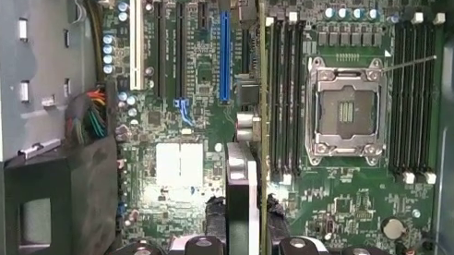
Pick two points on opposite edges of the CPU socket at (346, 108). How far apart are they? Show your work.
Physical size ≈ 8.3 cm
Edges: (346, 67), (346, 155)
Size in pixels = 155 - 67 = 88 px
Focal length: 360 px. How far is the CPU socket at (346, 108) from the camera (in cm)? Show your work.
Distance = focal length × physical size / size in pixels = 360 × 8.3 / 88 = 34.0 cm
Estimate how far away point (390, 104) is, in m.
0.35
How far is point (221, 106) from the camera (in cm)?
34.7
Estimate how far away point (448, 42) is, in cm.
33.7
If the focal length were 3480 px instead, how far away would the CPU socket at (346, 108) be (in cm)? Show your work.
Distance = focal length × physical size / size in pixels = 3480 × 8.3 / 88 = 328.2 cm
